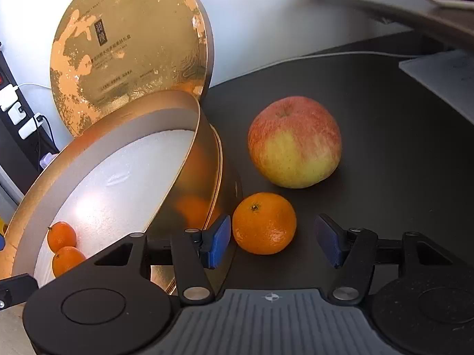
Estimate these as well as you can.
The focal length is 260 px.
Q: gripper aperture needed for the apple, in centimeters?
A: 7.2cm.
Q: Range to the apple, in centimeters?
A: 18.3cm.
